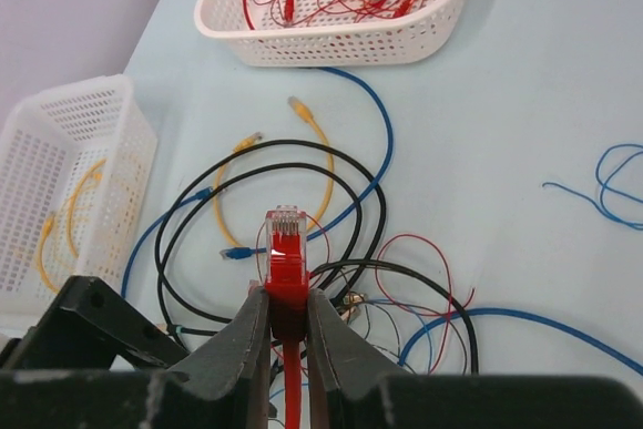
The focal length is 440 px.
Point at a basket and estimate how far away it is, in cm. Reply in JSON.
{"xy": [64, 129], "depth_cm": 71.1}
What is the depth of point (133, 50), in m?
0.826
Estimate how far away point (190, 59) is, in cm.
69.5
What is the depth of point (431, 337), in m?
0.412
